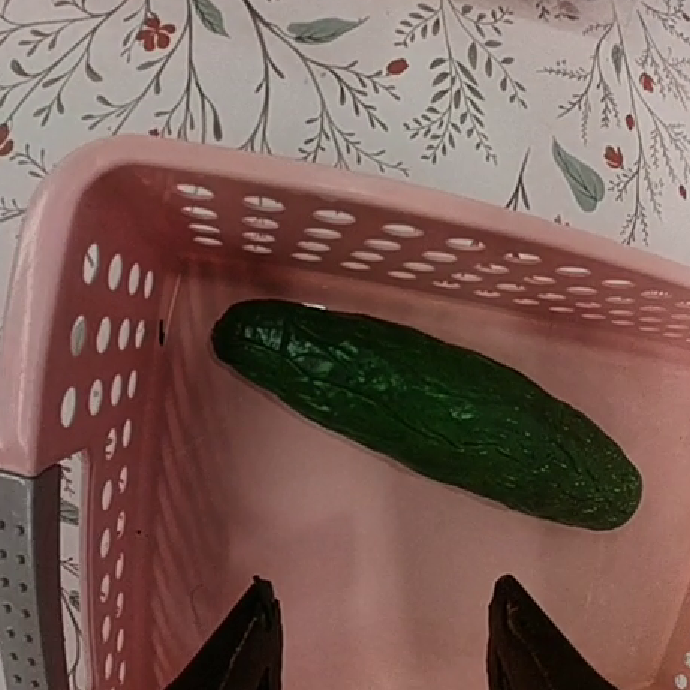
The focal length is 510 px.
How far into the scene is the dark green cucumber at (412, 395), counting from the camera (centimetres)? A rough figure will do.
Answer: 14 centimetres
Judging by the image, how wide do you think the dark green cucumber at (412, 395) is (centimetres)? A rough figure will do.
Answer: 4 centimetres
